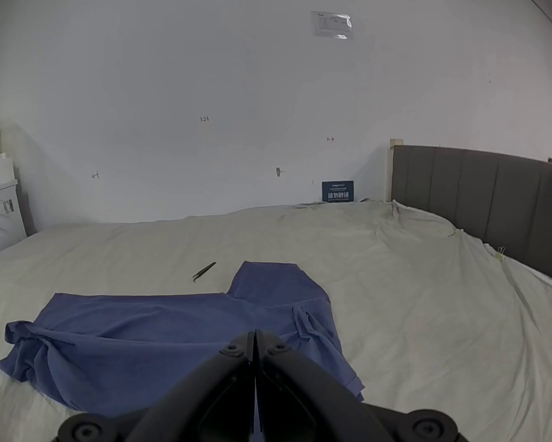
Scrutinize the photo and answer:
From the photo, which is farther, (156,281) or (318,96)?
(318,96)

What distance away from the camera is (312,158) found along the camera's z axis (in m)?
1.165

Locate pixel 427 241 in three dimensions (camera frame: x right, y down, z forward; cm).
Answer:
(46.8, 5.9, 64.8)

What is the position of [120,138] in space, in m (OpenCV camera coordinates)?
(-0.783, -0.428, 1.009)

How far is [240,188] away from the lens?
3.807ft

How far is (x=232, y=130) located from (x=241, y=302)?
88.3 cm

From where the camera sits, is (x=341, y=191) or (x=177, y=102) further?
(x=341, y=191)

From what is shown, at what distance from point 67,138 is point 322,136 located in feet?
4.566

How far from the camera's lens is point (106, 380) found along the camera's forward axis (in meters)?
0.240

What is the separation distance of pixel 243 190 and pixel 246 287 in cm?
76.8

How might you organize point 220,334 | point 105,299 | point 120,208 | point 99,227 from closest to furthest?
1. point 220,334
2. point 105,299
3. point 99,227
4. point 120,208

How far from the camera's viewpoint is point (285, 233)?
0.806 m

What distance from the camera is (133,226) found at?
0.983 metres

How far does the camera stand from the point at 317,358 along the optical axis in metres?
0.292

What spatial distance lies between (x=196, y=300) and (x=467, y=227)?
0.819 metres

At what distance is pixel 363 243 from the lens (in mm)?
681

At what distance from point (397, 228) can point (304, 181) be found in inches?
21.81

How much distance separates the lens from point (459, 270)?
477 mm

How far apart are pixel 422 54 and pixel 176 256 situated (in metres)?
1.644

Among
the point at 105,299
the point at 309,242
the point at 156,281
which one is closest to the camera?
the point at 105,299

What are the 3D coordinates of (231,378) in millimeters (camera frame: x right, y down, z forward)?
(-14, 52, 68)

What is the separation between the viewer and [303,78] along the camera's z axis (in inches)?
41.20

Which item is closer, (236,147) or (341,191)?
(236,147)
